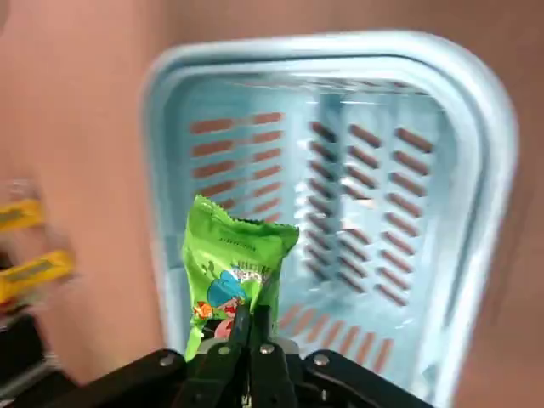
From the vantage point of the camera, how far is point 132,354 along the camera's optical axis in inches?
32.33

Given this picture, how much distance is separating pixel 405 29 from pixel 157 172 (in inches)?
9.74

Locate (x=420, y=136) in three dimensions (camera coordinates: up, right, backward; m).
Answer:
(0.064, 0.137, -0.304)

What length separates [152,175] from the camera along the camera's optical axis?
25.7cm

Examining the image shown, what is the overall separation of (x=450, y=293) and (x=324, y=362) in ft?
0.302

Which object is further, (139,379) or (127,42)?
(127,42)

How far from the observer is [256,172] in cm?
33.9

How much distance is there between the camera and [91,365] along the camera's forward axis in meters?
1.018

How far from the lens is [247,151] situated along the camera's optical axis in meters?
0.322

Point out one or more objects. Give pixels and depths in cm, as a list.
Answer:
- blue basket [323, 49]: 15.7 cm
- green snack [236, 268]: 14.9 cm

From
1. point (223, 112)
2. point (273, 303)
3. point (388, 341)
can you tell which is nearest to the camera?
point (273, 303)

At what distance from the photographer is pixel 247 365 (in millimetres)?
118

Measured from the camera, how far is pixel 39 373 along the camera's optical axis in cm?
123.0

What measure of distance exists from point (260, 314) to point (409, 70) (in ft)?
0.398

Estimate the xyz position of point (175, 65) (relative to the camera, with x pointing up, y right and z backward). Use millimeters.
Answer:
(91, -63, -212)

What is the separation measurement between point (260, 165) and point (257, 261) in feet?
0.679

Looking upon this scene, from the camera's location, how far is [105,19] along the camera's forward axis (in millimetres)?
510

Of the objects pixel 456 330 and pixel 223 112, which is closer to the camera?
pixel 456 330
